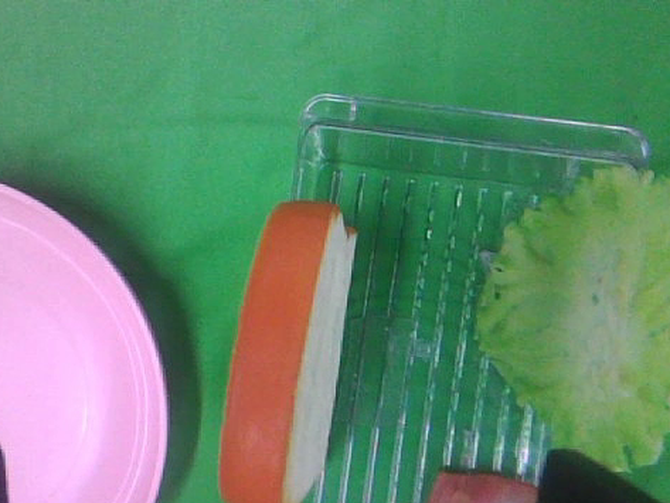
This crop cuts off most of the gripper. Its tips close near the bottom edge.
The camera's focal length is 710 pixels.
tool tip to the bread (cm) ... 8
